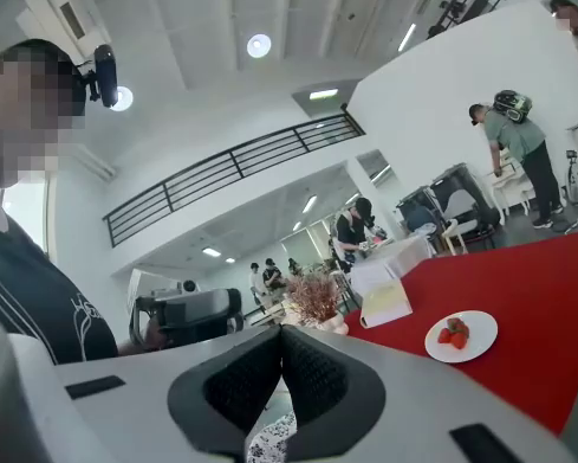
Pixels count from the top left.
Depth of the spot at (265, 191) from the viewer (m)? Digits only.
3.02
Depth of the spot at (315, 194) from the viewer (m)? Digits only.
4.68
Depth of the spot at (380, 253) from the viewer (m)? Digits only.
1.84
